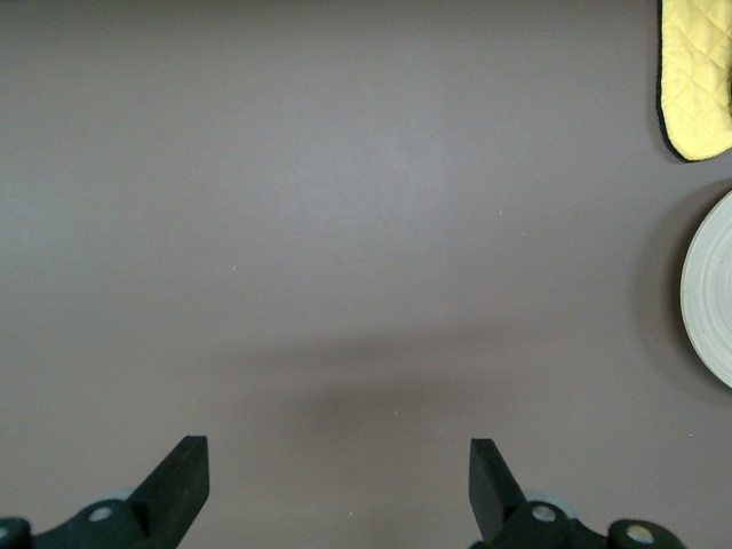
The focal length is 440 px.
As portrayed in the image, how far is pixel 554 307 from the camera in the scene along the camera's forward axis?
0.56m

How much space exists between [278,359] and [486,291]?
278 millimetres

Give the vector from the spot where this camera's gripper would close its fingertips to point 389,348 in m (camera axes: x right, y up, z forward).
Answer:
(0.036, -0.025, 0.400)

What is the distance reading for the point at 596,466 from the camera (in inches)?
22.71

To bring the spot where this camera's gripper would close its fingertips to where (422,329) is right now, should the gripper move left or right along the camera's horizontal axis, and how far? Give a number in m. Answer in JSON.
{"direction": "right", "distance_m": 0.077}

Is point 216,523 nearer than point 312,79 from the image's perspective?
No

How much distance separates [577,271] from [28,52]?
72.8 centimetres

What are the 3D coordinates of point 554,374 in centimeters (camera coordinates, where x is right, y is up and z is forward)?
(23.7, -12.2, 56.7)

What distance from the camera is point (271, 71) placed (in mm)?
537

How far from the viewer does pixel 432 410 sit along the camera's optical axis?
1.874 ft

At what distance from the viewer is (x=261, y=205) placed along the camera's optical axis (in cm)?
55.1

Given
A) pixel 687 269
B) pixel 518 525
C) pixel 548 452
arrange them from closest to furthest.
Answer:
pixel 518 525
pixel 687 269
pixel 548 452

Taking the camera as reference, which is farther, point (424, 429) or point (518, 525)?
point (424, 429)

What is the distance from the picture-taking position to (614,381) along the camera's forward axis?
0.57 m

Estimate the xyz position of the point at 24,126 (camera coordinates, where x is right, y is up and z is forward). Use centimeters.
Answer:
(-42.7, 19.0, 54.4)

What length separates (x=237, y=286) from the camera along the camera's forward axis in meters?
0.56

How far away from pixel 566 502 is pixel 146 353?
22.87 inches

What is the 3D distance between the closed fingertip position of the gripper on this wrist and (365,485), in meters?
0.47

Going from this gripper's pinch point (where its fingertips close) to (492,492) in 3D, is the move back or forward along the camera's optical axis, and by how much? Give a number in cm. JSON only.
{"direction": "back", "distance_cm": 4.3}

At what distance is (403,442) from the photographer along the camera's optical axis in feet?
1.89

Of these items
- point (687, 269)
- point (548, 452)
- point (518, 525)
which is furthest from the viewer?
point (548, 452)

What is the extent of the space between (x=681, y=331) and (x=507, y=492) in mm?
576

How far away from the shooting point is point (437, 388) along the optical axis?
0.57m

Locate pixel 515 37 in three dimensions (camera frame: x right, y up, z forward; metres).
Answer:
(0.177, 0.294, 0.533)

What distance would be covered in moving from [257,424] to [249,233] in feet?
0.81
